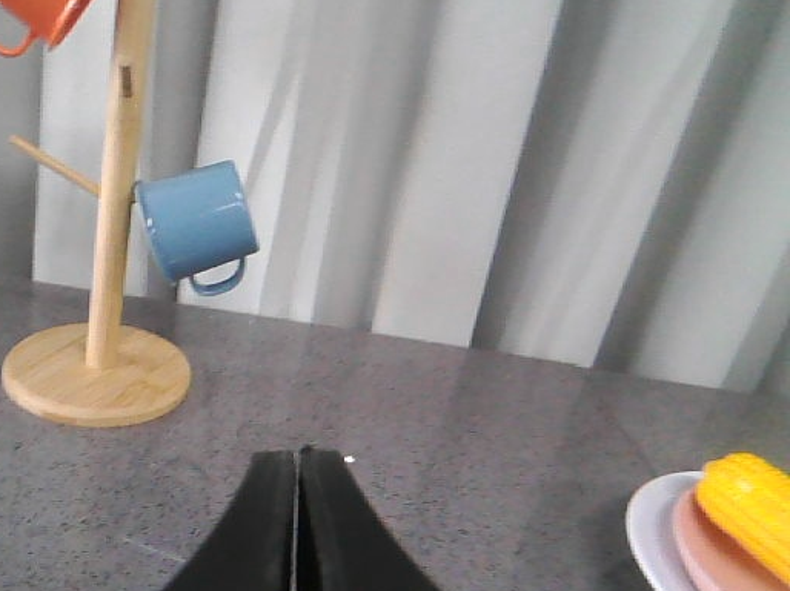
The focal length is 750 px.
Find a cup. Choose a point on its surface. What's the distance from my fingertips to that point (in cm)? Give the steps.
Where the fingertips would meet: pixel (308, 529), depth: about 11.7 cm
Cup: pixel (194, 211), depth: about 48.7 cm
Ahead = object depth - fingertip depth = 48.7 - 11.7 = 37.0 cm
Right of the fingertips: about -7.2 cm
Down from the fingertips: about -10.6 cm
Distance = sqrt(ahead^2 + right^2 + down^2) = sqrt(37.0^2 + (-7.2)^2 + (-10.6)^2) = 39.2 cm
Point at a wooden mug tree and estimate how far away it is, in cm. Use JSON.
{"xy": [102, 372], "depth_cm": 54.3}
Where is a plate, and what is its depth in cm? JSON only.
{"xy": [652, 505], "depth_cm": 46.9}
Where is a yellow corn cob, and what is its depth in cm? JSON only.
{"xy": [744, 493], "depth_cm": 43.2}
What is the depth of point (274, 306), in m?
0.707
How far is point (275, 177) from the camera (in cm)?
64.5
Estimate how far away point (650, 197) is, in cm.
64.7
